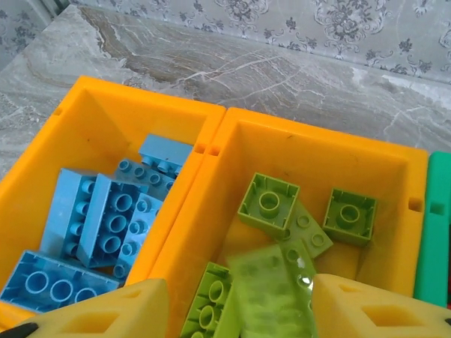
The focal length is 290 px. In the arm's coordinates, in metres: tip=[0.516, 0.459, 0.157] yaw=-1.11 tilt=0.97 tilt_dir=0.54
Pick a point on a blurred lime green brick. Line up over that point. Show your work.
Blurred lime green brick: pixel (276, 299)
Going straight down, the gripper lands at: (259, 317)
Offset right in the image ≈ 0.012 m
Offset up in the image ≈ 0.010 m
Image right, in the arm's axes = (cos(yaw), sin(yaw)) = (cos(-1.11), sin(-1.11)) = (0.445, -0.896)
Image up, in the arm's axes = (-sin(yaw), cos(yaw)) = (0.896, 0.445)
Move = offset right × image right + offset up × image up = 0.012 × (0.445, -0.896) + 0.010 × (0.896, 0.445) = (0.014, -0.006) m
Target = tip + move = (0.516, 0.459) + (0.014, -0.006) = (0.530, 0.453) m
Distance to move = √(0.014² + (-0.006)²) = 0.015 m
Lined up before the move (within 0.02 m)? 0.015 < 0.02, so yes
